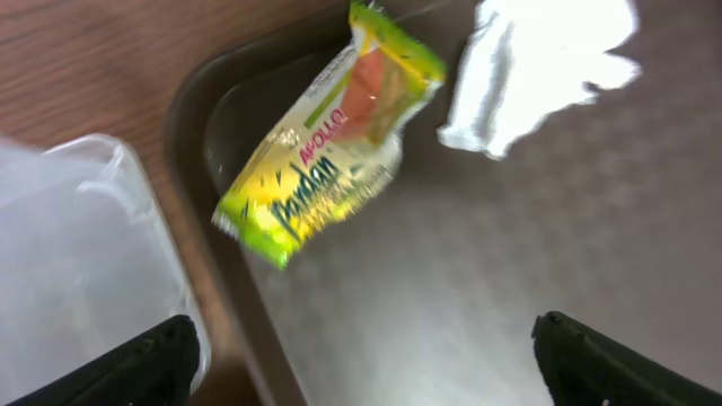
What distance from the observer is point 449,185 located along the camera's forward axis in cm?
19.2

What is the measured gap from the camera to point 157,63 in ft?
0.627

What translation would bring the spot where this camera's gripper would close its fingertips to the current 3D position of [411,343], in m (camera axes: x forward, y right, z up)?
(0.099, 0.026, -0.041)

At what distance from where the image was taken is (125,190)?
0.189 meters

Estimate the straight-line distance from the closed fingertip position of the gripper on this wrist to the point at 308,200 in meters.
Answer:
0.100

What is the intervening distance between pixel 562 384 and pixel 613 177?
15.0cm

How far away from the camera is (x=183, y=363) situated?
0.092 metres

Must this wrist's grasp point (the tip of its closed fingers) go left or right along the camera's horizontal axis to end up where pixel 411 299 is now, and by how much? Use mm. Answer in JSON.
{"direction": "right", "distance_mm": 26}

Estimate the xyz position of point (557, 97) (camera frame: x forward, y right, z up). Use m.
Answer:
(0.176, 0.094, 0.051)

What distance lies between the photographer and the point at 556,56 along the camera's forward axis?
0.168 metres

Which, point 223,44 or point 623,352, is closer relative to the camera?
point 623,352

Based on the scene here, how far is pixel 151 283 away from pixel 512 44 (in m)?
0.216

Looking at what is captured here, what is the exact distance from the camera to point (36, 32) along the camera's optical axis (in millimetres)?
191

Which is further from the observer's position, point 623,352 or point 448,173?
point 448,173

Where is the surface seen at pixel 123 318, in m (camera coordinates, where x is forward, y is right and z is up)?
(0.192, -0.127, -0.061)

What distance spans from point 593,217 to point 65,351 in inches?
11.35

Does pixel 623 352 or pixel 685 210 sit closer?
pixel 623 352

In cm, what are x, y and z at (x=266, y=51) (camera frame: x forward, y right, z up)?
(18.9, -5.0, 7.9)

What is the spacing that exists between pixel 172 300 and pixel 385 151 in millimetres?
135

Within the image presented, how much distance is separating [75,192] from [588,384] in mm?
233

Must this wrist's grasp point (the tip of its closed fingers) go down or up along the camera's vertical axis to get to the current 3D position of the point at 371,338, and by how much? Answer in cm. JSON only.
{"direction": "down", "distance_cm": 3.8}

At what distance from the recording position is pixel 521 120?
184mm

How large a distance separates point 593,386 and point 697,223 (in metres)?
0.181

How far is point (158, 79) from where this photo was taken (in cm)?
19.1

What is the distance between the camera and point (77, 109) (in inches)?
7.56
